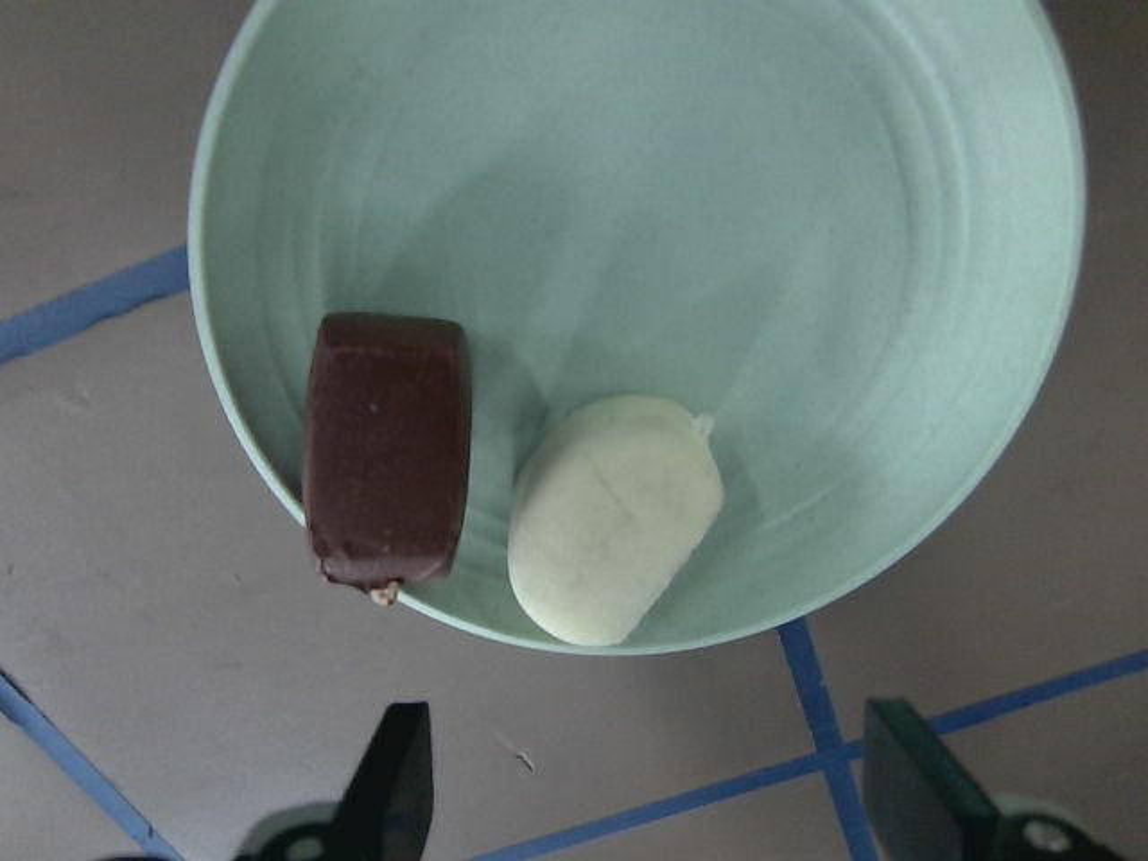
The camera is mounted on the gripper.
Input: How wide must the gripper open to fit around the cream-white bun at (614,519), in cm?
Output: Approx. 4.7 cm
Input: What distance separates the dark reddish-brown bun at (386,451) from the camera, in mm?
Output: Approx. 182 mm
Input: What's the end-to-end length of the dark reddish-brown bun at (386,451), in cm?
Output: Approx. 6.4 cm
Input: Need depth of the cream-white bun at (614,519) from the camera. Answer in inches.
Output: Approx. 7.8 in
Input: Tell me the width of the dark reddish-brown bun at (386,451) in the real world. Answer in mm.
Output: Approx. 35 mm
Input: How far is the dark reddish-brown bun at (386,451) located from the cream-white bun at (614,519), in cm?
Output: Approx. 5.6 cm
